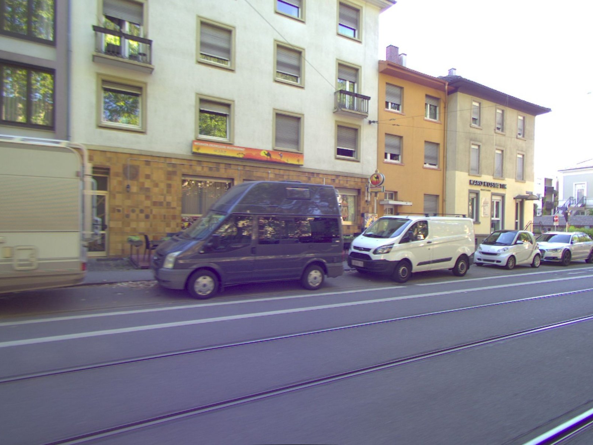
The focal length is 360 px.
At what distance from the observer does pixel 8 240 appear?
20.3 ft

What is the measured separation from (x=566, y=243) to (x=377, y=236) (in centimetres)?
1158

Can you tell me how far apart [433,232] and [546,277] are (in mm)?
3780

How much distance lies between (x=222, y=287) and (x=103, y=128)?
27.7 ft

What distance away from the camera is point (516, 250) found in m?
15.1

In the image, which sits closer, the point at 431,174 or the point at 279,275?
the point at 279,275

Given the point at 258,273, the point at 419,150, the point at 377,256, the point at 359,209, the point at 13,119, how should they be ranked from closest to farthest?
1. the point at 258,273
2. the point at 377,256
3. the point at 13,119
4. the point at 359,209
5. the point at 419,150

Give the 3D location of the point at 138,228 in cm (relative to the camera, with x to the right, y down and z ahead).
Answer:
(-607, 24, 1403)

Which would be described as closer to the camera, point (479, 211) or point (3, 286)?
point (3, 286)

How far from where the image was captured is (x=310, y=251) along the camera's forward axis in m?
9.45

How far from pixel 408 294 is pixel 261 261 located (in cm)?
351

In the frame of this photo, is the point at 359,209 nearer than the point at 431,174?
Yes

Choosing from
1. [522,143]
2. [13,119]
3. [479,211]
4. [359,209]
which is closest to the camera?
[13,119]

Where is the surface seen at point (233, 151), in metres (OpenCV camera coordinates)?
(-2.70, -2.92, 15.75)

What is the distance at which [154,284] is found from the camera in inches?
356

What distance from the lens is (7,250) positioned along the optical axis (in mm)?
6170

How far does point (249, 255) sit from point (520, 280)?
27.1 ft

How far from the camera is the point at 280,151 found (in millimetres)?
16921

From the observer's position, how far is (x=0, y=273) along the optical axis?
6143 millimetres

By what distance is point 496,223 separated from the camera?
25.4 metres

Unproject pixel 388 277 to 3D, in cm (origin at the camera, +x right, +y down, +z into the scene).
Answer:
(287, 165, 1132)

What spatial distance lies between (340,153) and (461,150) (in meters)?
7.68

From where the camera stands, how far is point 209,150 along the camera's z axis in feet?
50.0
